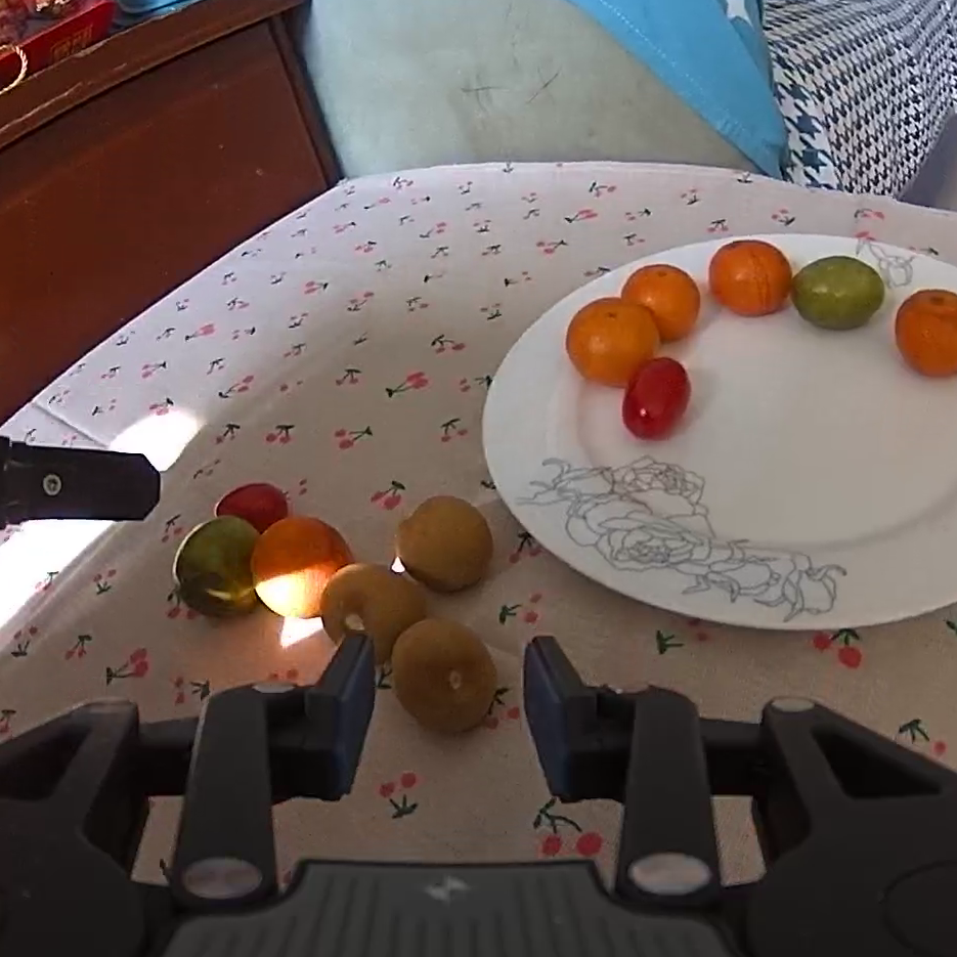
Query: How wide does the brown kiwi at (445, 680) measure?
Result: 2.6 cm
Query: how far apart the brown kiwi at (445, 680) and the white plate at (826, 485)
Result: 12.4 cm
